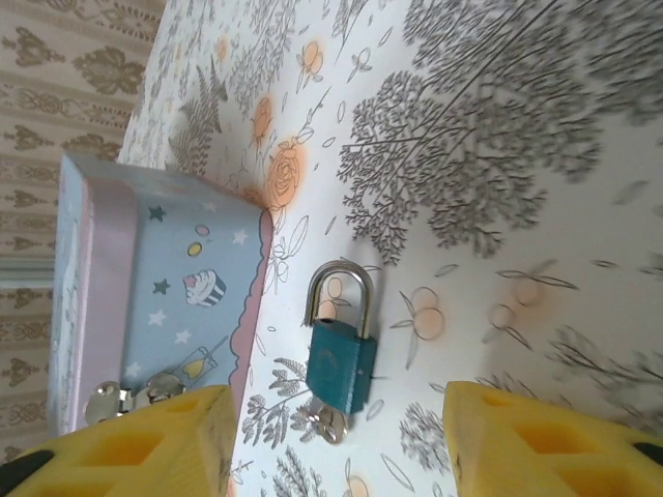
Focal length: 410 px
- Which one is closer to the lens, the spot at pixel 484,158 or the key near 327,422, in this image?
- the spot at pixel 484,158
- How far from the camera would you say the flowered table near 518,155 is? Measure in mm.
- roughly 96 mm
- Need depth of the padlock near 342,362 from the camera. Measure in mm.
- roughly 130 mm
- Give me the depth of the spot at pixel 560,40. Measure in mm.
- roughly 89 mm
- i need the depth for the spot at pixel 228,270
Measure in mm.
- roughly 178 mm
